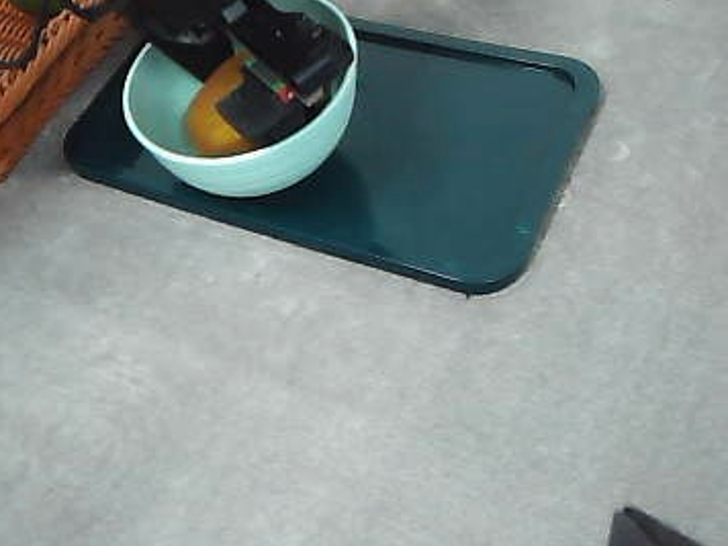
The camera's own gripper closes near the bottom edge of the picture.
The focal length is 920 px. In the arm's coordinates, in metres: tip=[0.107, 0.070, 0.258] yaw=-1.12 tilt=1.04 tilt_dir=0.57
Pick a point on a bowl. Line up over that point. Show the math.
Bowl: at (275, 160)
Where the gripper would land: below the picture
Gap right in the picture ≈ -0.035 m
Gap up in the picture ≈ 0.275 m
Picture right, in the arm's axes = (cos(yaw), sin(yaw)) = (cos(-1.12), sin(-1.12)) = (0.436, -0.900)
Picture up, in the arm's axes = (-sin(yaw), cos(yaw)) = (0.900, 0.436)
Move = gap right * picture right + gap up * picture up = -0.035 * (0.436, -0.900) + 0.275 * (0.900, 0.436) = (0.232, 0.151) m
Goal = tip + move = (0.107, 0.070) + (0.232, 0.151) = (0.339, 0.221) m
Length of the move = sqrt(0.232^2 + 0.151^2) = 0.277 m
Lined up before the move (within 0.02 m)? 0.277 >= 0.02, so no
